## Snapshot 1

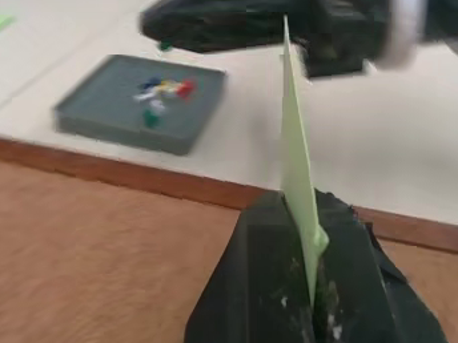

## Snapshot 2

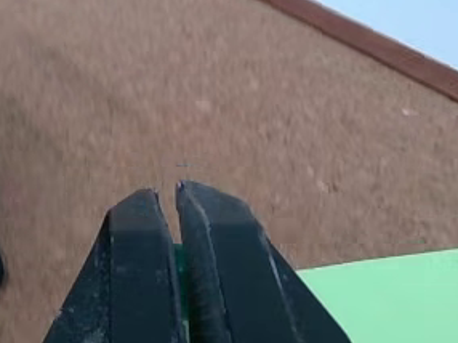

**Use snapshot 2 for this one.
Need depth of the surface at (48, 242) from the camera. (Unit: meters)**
0.169 m

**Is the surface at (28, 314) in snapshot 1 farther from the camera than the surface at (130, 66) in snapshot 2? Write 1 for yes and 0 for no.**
0

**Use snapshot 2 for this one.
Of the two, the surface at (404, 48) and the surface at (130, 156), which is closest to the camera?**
The surface at (130, 156)

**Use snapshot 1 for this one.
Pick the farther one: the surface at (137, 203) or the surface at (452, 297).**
The surface at (137, 203)

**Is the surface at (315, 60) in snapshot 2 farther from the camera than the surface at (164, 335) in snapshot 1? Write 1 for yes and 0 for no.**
1

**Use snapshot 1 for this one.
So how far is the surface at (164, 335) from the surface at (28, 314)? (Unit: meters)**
0.052 m

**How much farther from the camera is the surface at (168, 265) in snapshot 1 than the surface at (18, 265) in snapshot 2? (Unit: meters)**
0.058 m

